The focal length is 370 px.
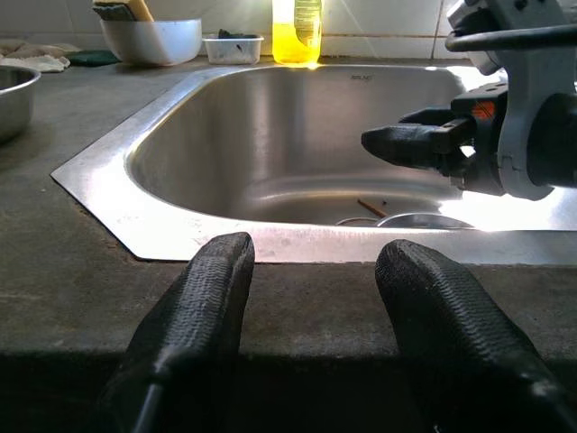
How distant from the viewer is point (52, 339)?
93mm

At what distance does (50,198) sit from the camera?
0.16 metres

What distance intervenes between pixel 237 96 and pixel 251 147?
71 mm

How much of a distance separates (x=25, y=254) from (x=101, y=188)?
0.05m

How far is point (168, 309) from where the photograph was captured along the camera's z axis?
2.69 inches

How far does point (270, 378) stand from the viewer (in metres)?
0.09

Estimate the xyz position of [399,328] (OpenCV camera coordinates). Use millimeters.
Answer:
(27, 28, 91)

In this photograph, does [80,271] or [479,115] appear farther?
[479,115]

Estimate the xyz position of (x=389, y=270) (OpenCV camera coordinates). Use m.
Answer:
(0.027, 0.015, 0.101)

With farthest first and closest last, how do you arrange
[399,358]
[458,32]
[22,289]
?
[458,32], [22,289], [399,358]

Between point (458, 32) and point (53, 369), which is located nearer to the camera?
point (53, 369)

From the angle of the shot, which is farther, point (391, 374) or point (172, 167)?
point (172, 167)

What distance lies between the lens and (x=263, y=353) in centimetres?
8.9

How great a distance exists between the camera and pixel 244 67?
49.5cm

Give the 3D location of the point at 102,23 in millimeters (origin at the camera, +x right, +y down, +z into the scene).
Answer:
(-242, -246, 466)

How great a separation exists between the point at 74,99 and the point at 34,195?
0.21 meters

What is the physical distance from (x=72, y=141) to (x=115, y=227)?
129 mm

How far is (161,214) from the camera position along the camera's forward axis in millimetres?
148

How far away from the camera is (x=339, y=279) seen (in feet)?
0.37

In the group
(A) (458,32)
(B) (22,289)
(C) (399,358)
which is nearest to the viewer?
(C) (399,358)

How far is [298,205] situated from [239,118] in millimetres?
156

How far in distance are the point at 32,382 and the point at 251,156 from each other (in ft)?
1.43

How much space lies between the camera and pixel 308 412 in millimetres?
96
